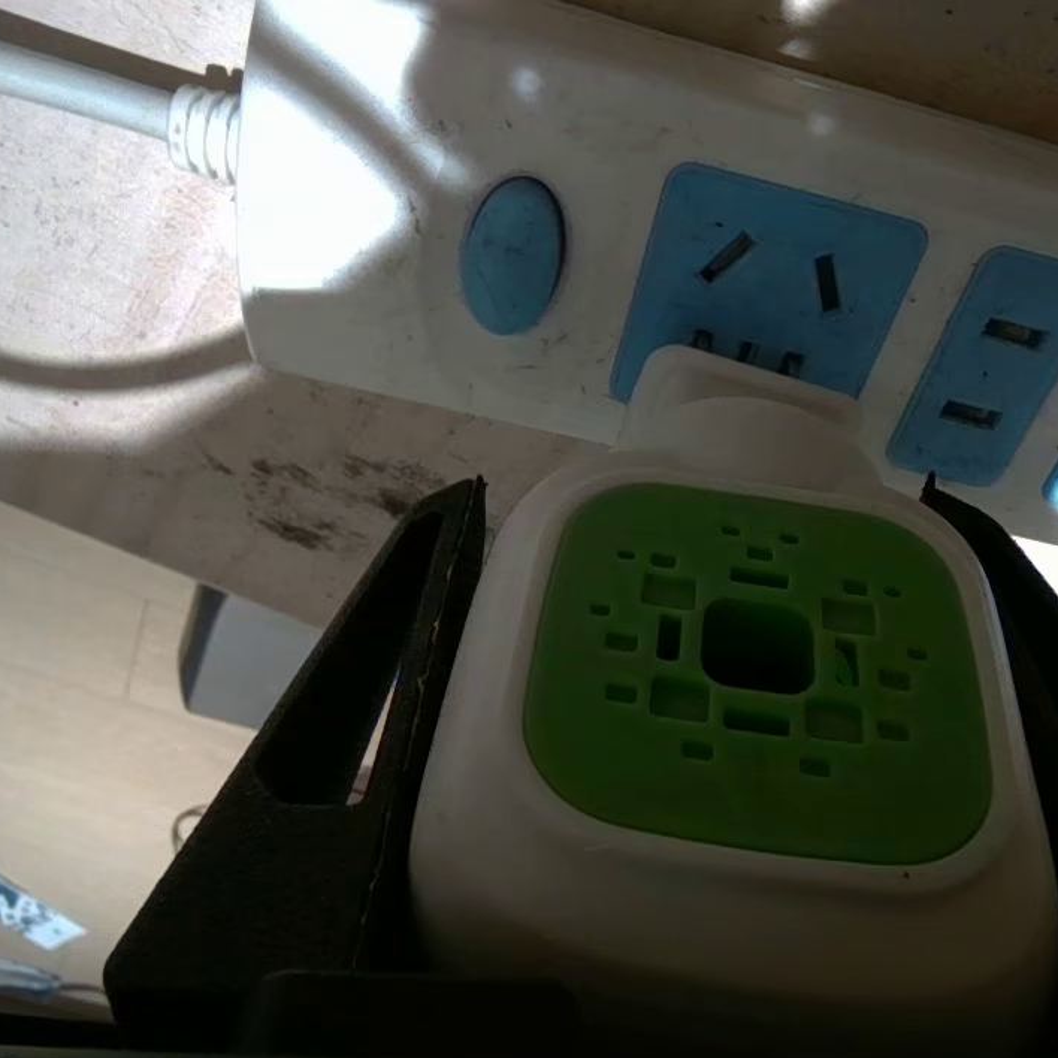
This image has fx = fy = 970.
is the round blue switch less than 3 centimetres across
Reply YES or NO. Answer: YES
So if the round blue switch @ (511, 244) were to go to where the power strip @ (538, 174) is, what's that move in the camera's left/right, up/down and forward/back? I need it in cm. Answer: right: 0.4 centimetres, up: 0.8 centimetres and back: 0.4 centimetres
